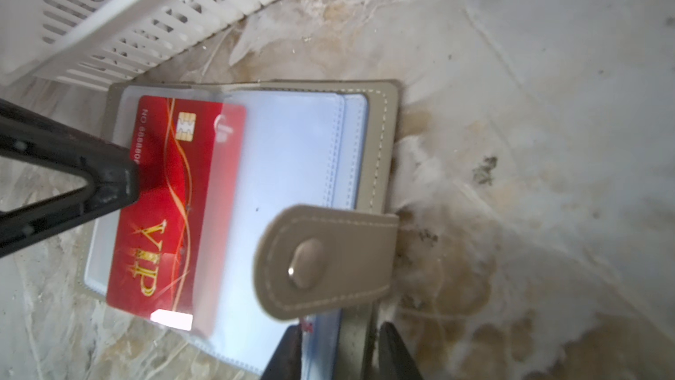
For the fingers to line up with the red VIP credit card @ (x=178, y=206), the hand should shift 2.7 inches to the left.
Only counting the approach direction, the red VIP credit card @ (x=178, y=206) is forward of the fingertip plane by 1.7 inches.
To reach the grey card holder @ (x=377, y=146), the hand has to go right.
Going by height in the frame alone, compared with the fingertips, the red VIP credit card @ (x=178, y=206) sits higher.
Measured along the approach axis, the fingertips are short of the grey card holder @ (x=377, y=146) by 1.3 inches.
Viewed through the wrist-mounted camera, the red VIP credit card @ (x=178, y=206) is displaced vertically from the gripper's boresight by 0.8 inches up.
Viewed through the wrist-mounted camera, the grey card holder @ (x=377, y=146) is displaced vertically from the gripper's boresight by 1.9 inches up.
